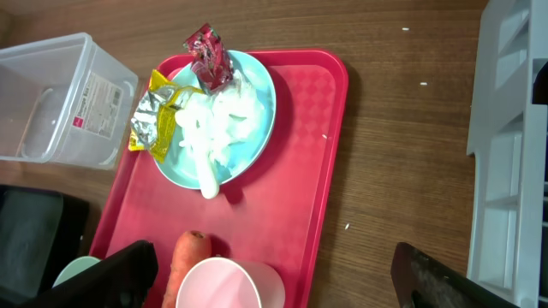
Relative to the jaws, the side-to-side position of the glossy round plate at <177, 169> is 4.8 inches to the left.
The off-center distance of the orange carrot from the gripper centerline is 3.2 inches to the left.
In the pointing direction, the distance still to close between the jaws and the glossy round plate at <177, 169> is 9.5 inches.
The distance separating the red tray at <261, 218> from the fingertips is 8.4 inches.
